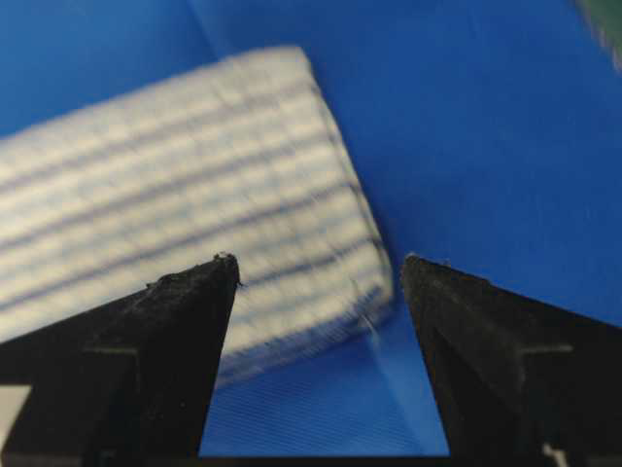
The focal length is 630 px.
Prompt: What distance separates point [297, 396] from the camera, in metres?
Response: Close to 0.250 metres.

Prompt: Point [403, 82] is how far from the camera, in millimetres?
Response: The depth is 295 millimetres.

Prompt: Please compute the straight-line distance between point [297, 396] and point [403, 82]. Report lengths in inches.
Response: About 6.0 inches.

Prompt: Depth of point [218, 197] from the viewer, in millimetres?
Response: Its depth is about 273 millimetres.

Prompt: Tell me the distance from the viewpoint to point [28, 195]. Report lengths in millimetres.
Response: Estimated at 273 millimetres.

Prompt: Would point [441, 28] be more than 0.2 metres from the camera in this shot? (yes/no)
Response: Yes.

